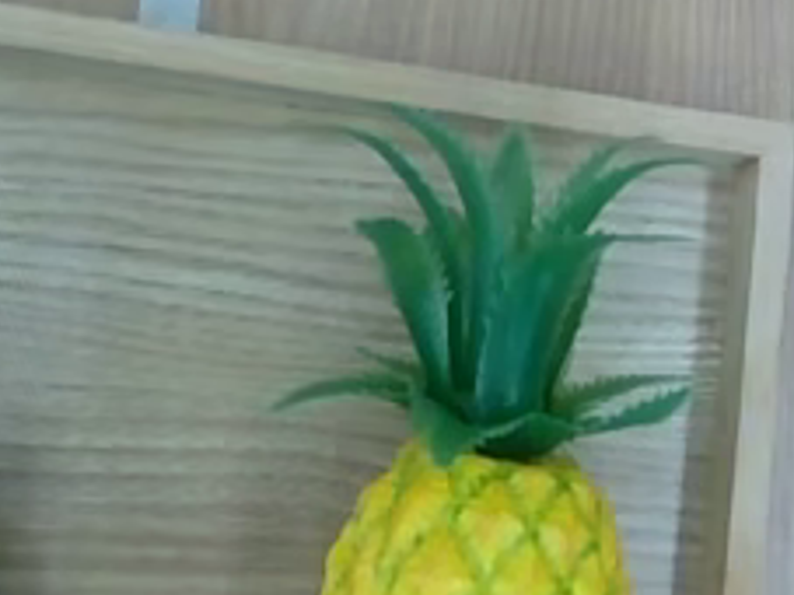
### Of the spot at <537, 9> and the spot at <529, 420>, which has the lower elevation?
The spot at <537, 9>.

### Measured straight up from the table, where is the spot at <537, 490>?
~0.059 m.

